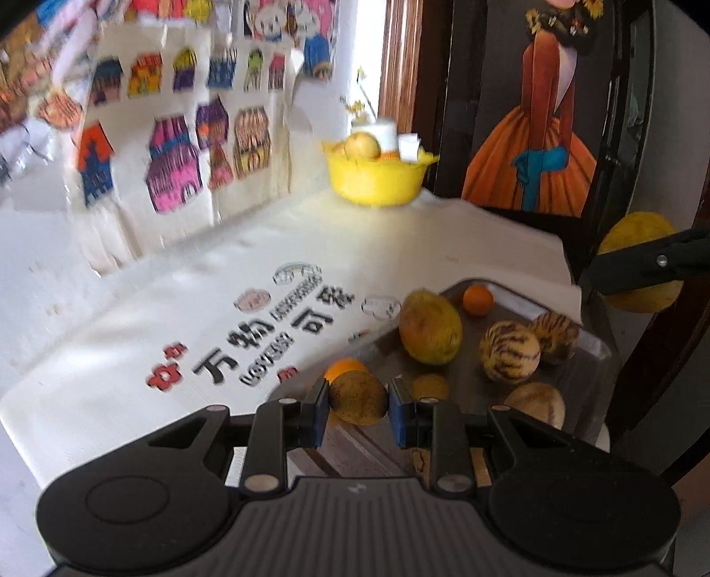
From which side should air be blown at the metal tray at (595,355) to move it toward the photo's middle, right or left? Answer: right
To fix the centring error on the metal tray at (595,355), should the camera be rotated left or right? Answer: right
